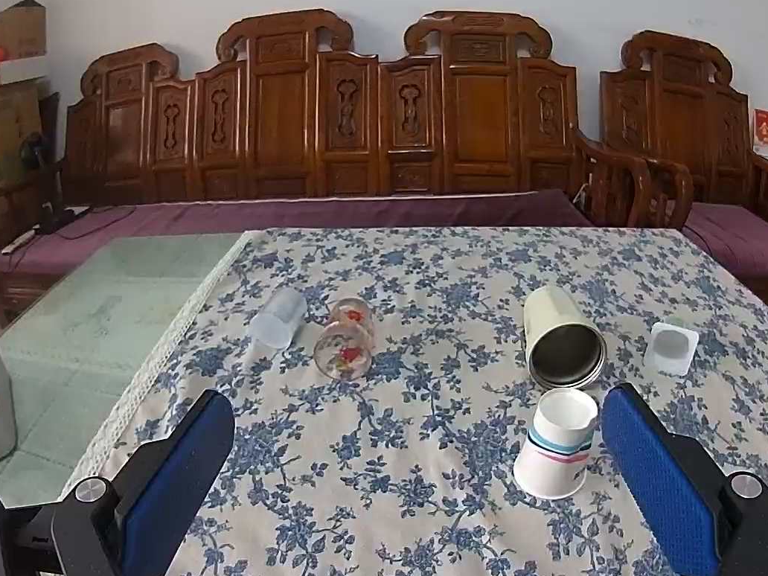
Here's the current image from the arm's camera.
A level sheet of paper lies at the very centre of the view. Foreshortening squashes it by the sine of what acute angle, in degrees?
28°
